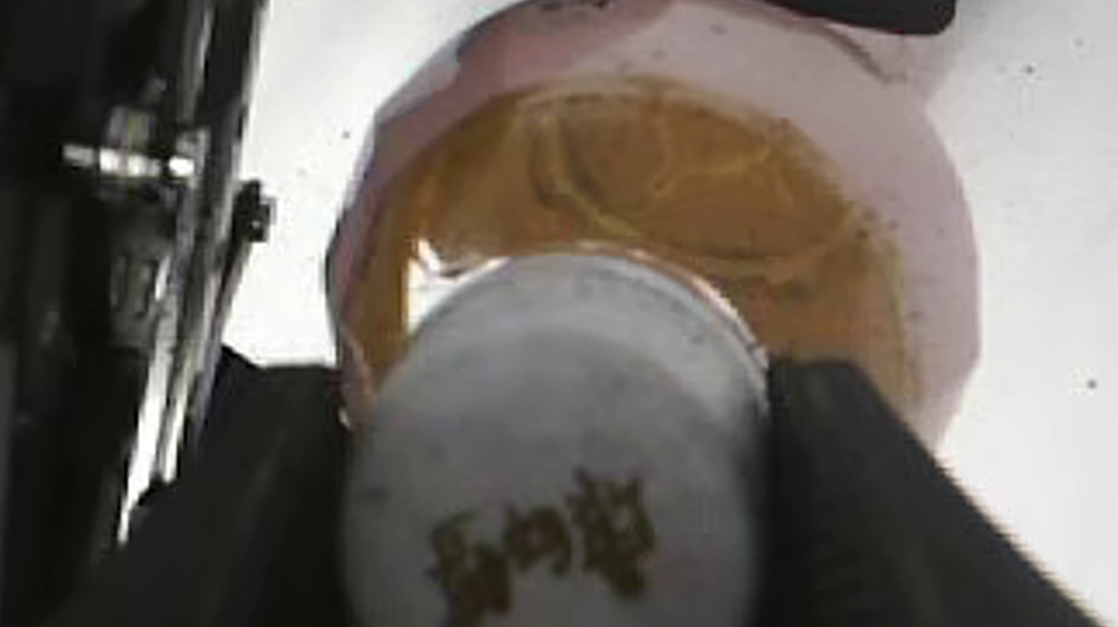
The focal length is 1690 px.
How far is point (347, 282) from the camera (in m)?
0.151
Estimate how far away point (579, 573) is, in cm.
10.6
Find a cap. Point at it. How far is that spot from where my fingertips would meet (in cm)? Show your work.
Where the fingertips would meet: pixel (563, 492), depth ≈ 12.1 cm
Cap: pixel (552, 545), depth ≈ 10.6 cm
Forward = object depth - fingertip depth = 10.6 - 12.1 = -1.5 cm
Right of the fingertips ≈ -0.1 cm
Down from the fingertips ≈ 0.0 cm
Distance = √(forward² + right² + down²) = √((-1.5)² + (-0.1)² + 0.0²) = 1.5 cm
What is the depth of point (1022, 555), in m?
0.090
